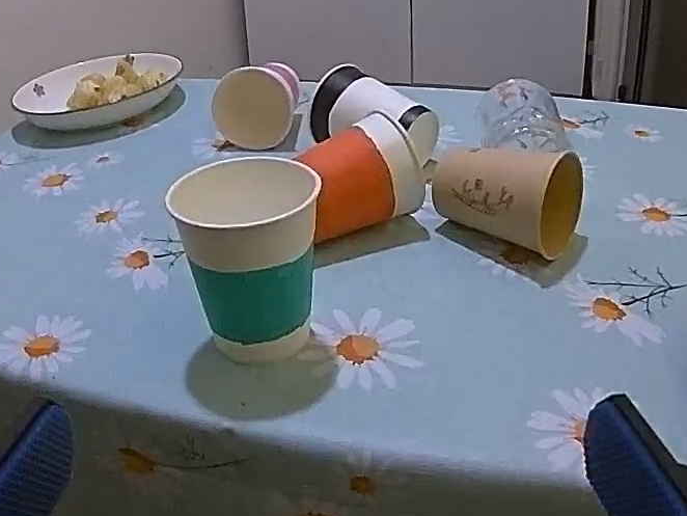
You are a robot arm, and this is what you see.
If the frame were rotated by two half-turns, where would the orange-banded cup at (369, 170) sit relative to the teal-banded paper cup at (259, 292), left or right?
right
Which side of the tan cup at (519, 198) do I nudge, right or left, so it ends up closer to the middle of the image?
right
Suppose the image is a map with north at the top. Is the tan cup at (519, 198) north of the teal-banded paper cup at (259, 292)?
yes
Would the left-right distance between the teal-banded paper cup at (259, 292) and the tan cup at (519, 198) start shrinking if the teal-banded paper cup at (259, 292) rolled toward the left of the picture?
no
